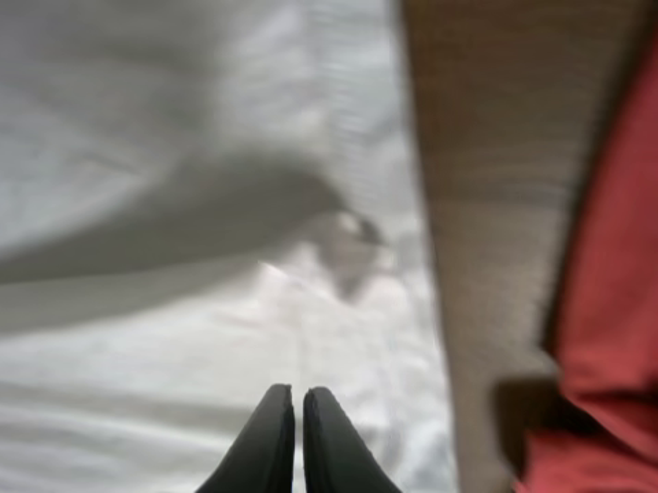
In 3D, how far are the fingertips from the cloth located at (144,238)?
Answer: 9.4 cm
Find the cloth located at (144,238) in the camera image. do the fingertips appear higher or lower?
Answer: Lower
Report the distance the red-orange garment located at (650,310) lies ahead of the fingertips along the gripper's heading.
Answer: 3.8 cm
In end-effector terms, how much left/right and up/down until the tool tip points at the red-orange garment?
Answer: Right by 10.3 cm / up by 0.1 cm
